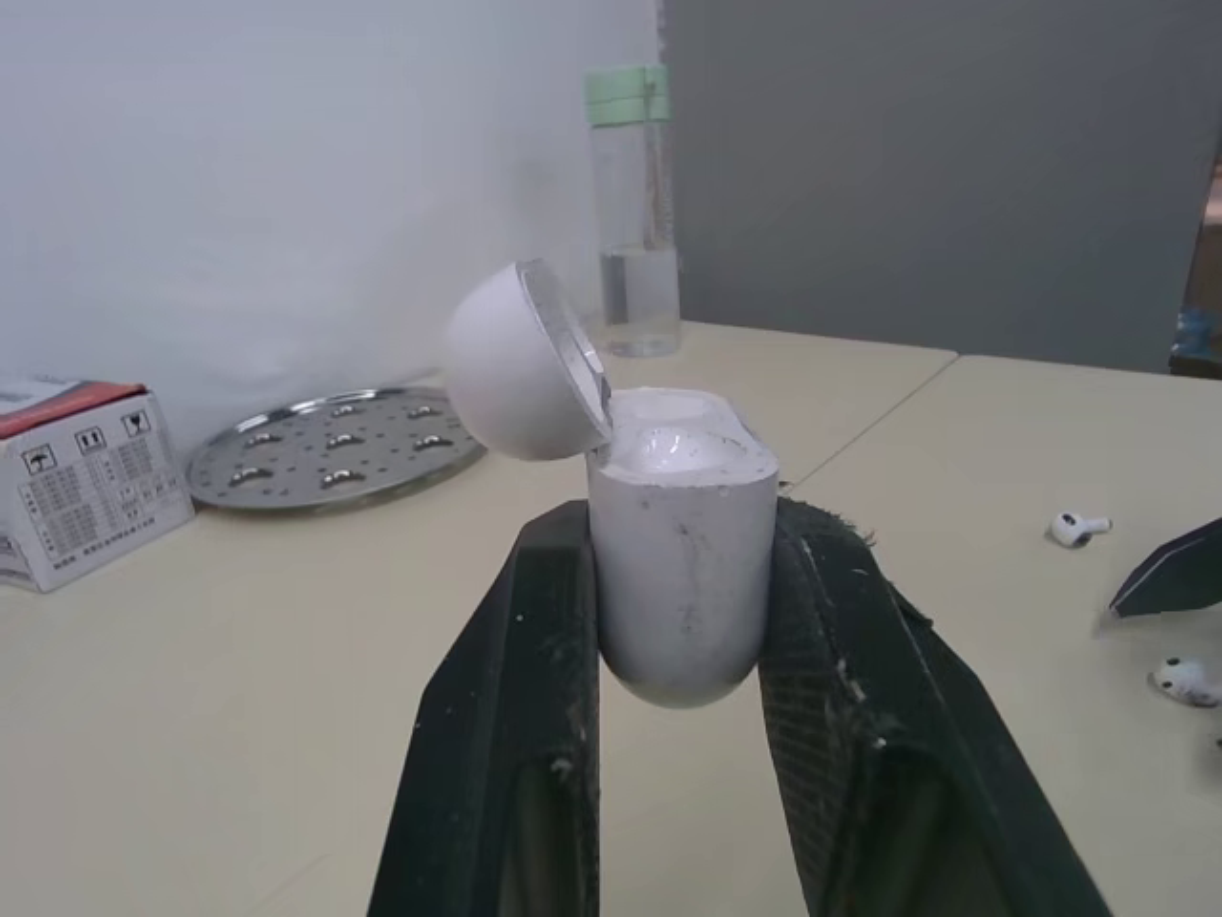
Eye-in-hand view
If you average the pixel positions of the earbud at (x=1072, y=530) and the lid, is the result to the left or right of the earbud at (x=1072, y=530)? Answer: left
Would the left-right distance between the lid and the earbud at (x=1072, y=530) start shrinking if the lid rolled toward the left of the picture? Answer: no
If the lid and the earbud at (x=1072, y=530) were lined up directly in front of the lens without changing how far each is from it, which would stay fully visible, the earbud at (x=1072, y=530) or the lid? Answer: the lid
If this were one lens of a stereo pair, which would show the smaller disparity between left and right images: the earbud at (x=1072, y=530) or the lid? Answer: the earbud
